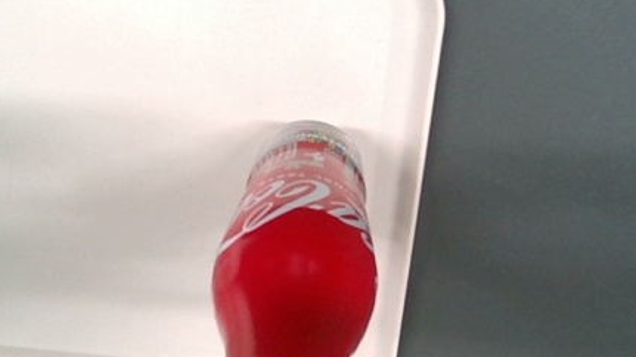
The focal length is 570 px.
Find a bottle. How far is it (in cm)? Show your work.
Location: (295, 264)
Opposite edges: (219, 325), (363, 334)
Size in pixels = sqrt((363 - 219)**2 + (334 - 325)**2) = 144 px
Physical size ~ 3.9 cm
Distance from the camera = focal length * physical size / size in pixels = 570 * 3.9 / 144 = 15.4 cm
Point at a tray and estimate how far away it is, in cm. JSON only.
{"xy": [65, 90], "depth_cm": 30.3}
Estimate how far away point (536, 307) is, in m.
0.339
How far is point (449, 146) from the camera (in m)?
0.309
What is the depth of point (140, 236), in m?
0.330
